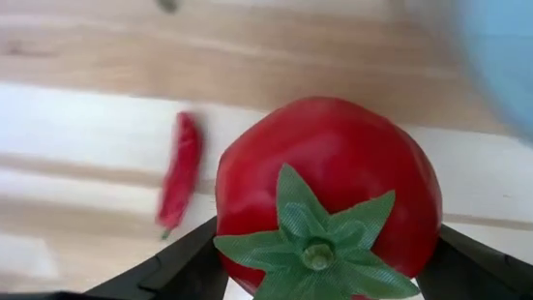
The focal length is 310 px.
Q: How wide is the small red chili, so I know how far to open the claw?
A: 1.2 centimeters
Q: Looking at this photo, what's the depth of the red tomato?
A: 7.3 centimeters
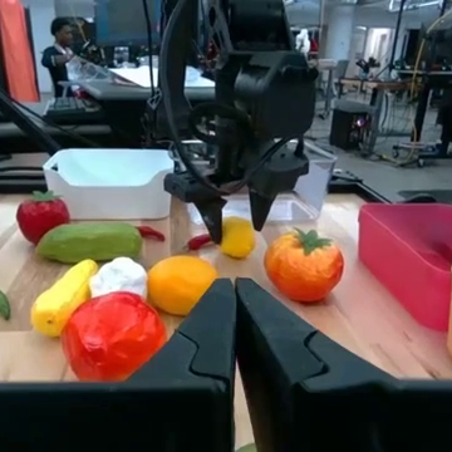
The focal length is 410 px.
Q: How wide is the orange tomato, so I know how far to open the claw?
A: 7.6 centimeters
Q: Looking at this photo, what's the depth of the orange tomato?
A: 40.2 centimeters
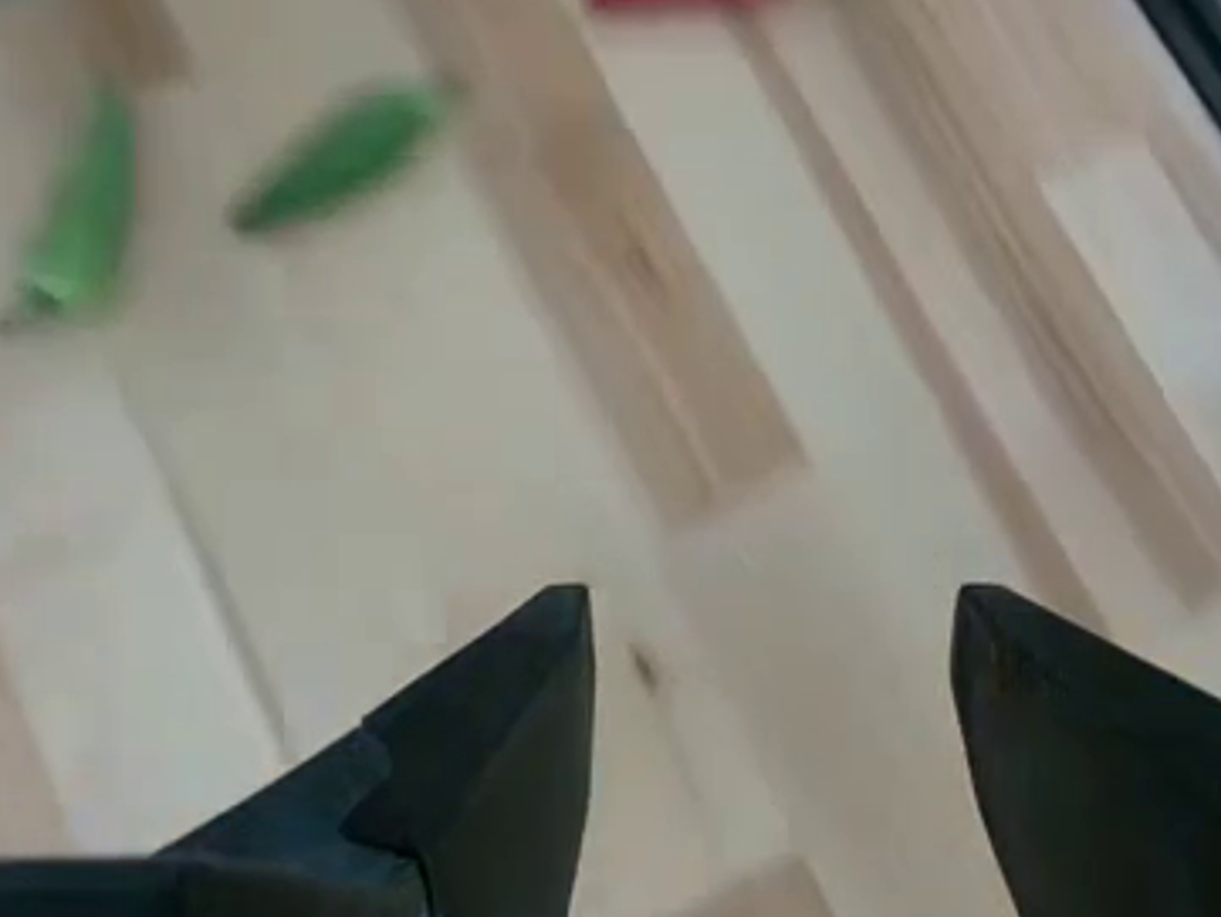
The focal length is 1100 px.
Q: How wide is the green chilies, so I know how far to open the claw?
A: 1.9 centimeters
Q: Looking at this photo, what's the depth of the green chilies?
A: 24.3 centimeters
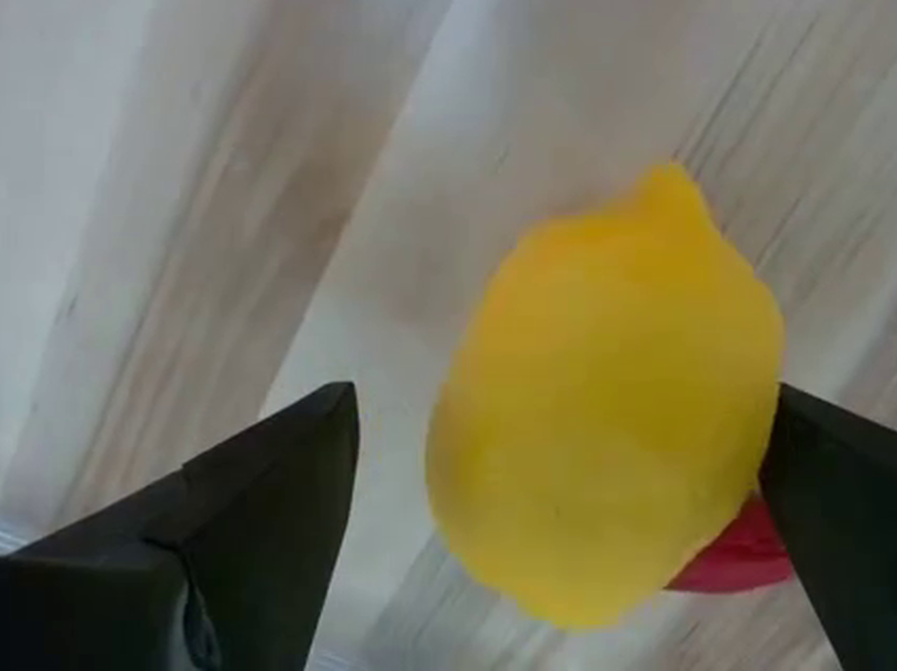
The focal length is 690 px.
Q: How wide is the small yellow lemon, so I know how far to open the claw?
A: 5.6 centimeters
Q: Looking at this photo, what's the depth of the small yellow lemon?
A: 8.8 centimeters
